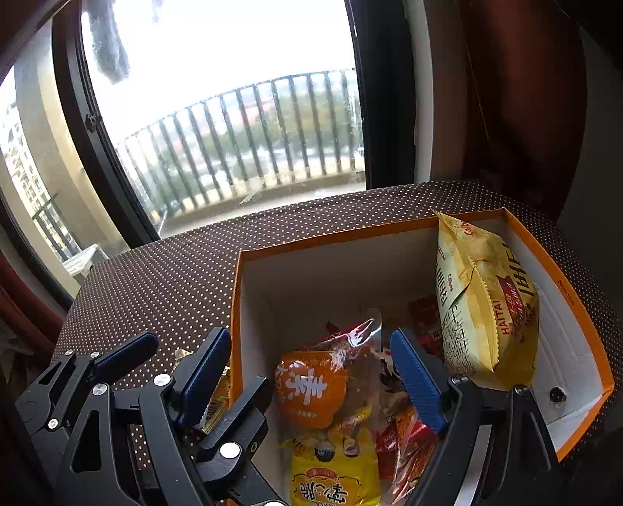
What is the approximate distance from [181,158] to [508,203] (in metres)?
0.844

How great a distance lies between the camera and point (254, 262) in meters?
0.215

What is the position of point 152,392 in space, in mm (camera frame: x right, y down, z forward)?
(-56, 43, 62)

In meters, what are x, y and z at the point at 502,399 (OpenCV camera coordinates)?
(0.068, 0.047, 0.057)

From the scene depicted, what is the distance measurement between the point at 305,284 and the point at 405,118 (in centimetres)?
51.1

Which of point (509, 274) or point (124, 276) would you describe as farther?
point (124, 276)

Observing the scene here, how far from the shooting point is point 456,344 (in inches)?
5.51

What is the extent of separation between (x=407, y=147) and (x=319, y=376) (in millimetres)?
595

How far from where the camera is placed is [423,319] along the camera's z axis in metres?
0.248

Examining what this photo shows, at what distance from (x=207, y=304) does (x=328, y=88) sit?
22.56 inches

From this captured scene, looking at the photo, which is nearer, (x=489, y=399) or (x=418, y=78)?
(x=489, y=399)

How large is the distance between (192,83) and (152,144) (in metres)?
0.203

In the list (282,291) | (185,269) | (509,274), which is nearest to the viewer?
(509,274)

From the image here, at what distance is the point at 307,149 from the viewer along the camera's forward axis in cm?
62.1

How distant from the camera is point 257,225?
0.455 metres

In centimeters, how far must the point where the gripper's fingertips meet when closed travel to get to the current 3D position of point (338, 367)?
5.5

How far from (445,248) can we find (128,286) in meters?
0.543

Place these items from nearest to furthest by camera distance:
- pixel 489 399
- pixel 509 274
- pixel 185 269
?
pixel 489 399 < pixel 509 274 < pixel 185 269

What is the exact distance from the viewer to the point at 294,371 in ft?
0.573

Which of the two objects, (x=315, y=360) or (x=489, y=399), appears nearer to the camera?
(x=489, y=399)

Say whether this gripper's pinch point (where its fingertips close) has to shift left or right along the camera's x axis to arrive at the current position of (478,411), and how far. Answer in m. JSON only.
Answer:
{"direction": "right", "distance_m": 0.050}

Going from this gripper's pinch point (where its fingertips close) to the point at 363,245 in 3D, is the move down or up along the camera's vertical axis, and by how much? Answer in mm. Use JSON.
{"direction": "up", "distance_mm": 57}

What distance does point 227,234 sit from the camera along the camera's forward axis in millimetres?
452

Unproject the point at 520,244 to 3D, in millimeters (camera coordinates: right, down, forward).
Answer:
(215, -25, 182)

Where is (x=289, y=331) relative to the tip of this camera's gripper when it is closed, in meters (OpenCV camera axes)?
(-0.029, 0.035, 0.141)

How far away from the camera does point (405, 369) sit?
0.093 metres

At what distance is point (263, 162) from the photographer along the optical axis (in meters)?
0.626
